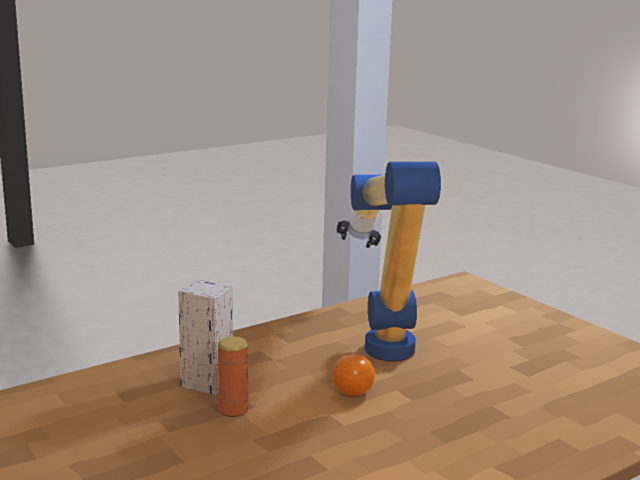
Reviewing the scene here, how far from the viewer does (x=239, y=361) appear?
1.556m

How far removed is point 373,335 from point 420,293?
1.179ft

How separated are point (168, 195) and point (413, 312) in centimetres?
384.2

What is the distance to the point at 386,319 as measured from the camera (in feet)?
5.893

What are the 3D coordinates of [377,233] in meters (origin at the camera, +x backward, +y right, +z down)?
(-2.174, 0.139, -0.016)

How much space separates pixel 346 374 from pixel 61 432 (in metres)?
0.506

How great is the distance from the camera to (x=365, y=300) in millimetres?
2127

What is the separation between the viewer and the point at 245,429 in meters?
1.550

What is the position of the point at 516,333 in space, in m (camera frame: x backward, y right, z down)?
(-1.965, 0.429, 0.204)

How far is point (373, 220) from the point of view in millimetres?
2087

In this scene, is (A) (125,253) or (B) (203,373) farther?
(A) (125,253)

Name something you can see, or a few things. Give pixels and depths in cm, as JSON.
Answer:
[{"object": "box", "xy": [203, 332], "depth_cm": 163.5}]

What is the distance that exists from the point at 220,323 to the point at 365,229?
58.4 cm

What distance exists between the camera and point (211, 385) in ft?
5.451

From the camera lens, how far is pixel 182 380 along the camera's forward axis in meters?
1.686

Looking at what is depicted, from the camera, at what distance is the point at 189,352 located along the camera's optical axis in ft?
5.449

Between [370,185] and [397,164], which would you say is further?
[370,185]

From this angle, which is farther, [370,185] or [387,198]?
[370,185]
